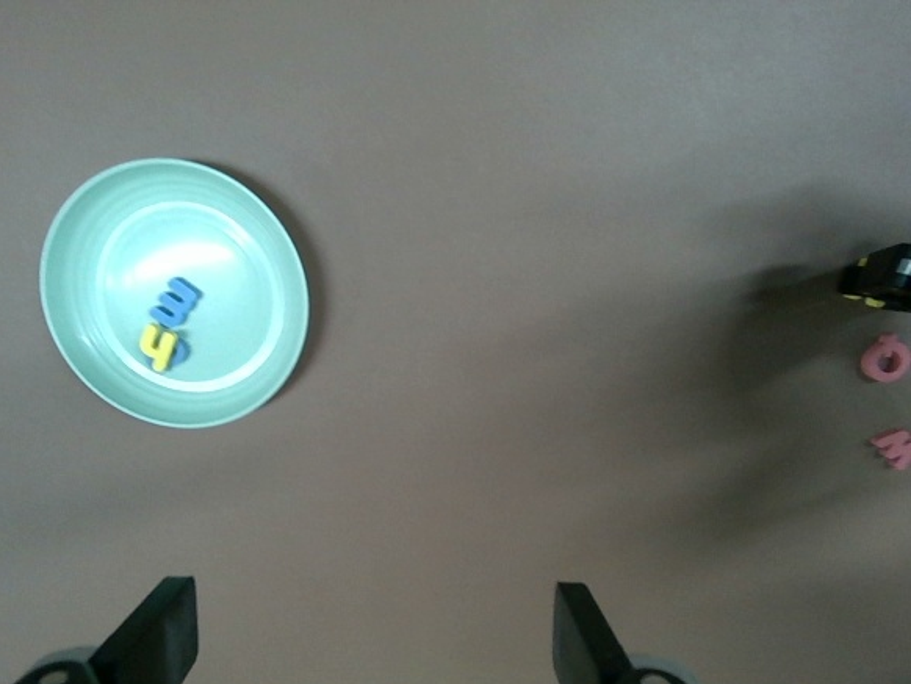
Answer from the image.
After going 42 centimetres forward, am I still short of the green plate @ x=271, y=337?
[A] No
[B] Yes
A
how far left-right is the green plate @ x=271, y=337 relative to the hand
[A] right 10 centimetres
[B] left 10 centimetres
B
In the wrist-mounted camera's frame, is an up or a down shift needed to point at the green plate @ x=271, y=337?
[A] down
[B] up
B
